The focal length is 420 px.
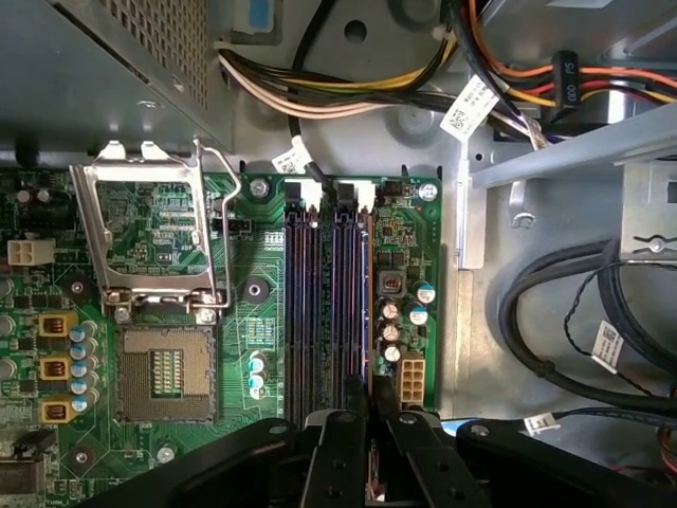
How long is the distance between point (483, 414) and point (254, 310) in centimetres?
11.9

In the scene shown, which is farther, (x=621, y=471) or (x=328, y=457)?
(x=621, y=471)

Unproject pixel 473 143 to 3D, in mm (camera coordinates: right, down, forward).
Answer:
(59, -51, 184)

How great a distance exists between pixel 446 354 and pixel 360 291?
0.197 ft

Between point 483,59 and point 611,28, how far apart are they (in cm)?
4.4

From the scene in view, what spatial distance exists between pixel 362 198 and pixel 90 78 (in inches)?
3.76

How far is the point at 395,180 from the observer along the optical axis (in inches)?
7.04

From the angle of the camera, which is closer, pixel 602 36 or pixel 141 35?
pixel 141 35

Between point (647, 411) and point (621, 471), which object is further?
point (621, 471)

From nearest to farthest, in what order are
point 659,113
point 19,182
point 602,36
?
1. point 659,113
2. point 602,36
3. point 19,182

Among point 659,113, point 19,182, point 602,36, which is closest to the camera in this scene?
point 659,113

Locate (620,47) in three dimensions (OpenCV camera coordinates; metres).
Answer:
(0.104, -0.078, 0.153)

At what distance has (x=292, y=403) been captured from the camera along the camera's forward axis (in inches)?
7.02

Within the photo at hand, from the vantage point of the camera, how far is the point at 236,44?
0.179 metres

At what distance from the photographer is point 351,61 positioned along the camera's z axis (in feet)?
0.600

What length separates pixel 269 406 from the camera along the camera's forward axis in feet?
0.602

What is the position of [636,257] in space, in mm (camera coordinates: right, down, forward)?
(102, 0, 143)

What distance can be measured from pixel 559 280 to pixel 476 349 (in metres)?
0.052

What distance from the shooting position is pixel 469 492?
77 mm

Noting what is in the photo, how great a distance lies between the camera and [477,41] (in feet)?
0.453

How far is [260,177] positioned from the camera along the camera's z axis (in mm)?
176

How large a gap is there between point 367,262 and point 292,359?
52mm

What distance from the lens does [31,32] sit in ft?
0.223
